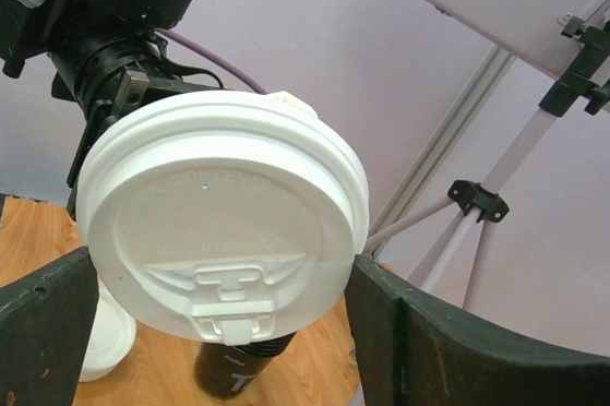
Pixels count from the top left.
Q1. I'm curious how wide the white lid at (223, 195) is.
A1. 81 millimeters.

